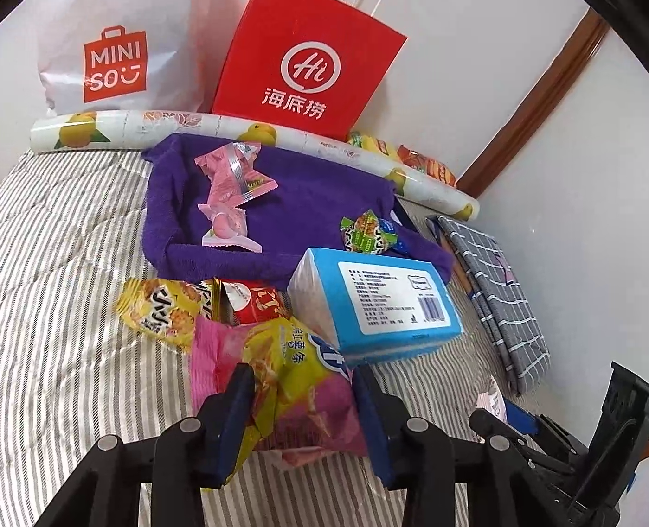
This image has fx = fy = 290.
Question: How far is the red paper bag at <308, 60> away from the yellow snack at <159, 310> in cm? Answer in a sentence.
Answer: The Euclidean distance from the red paper bag at <308, 60> to the yellow snack at <159, 310> measures 37.2 centimetres.

Question: Less than 6 centimetres from the camera: is that where the yellow snack at <159, 310> is? True or false?
Answer: false

Question: Depth check: which is nearer the camera, the red snack at <257, 303> or the fruit-print roll at <122, 130>? Answer in a sentence.
Answer: The red snack at <257, 303> and the fruit-print roll at <122, 130> differ in depth, and the closer of them is the red snack.

Question: What distance separates the green candy at <366, 231> from the point at <124, 316> in cm? Answer in a sentence.
Answer: distance from the green candy at <366, 231> to the point at <124, 316> is roughly 24.1 centimetres

Question: What depth would a depth sensor at the camera report for the point at <540, 219> in cm? Answer in a sentence.
Answer: Looking through the camera, the point at <540, 219> is about 57.7 centimetres away.

Question: Roughly how far is the purple towel at <308, 194> from the red snack at <257, 303> in the actual scene in cm? Answer in a sentence.
Answer: The straight-line distance between the purple towel at <308, 194> and the red snack at <257, 303> is 22.1 centimetres.

